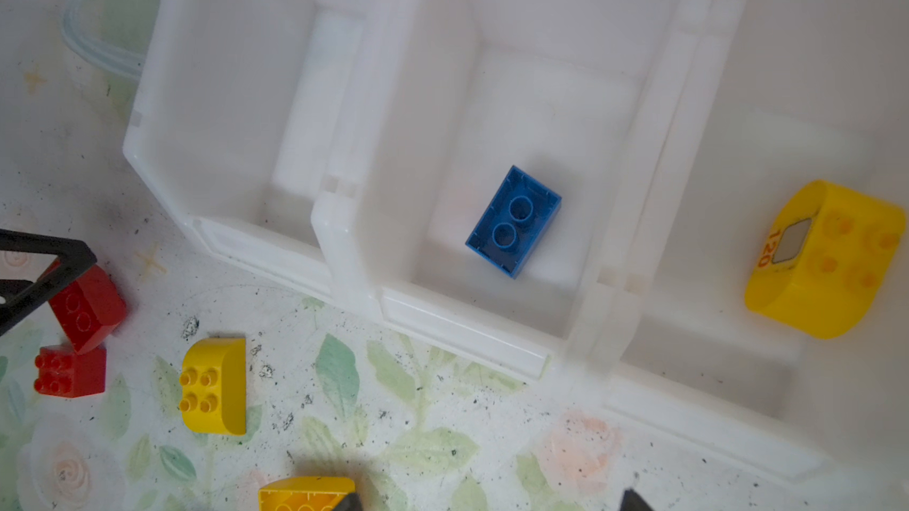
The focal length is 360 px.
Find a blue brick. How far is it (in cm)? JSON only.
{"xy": [519, 214], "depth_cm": 20.2}
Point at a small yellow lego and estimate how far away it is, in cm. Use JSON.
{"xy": [836, 232], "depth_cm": 15.1}
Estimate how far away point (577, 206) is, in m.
0.209
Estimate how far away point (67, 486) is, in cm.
28.6
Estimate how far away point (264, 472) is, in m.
0.251
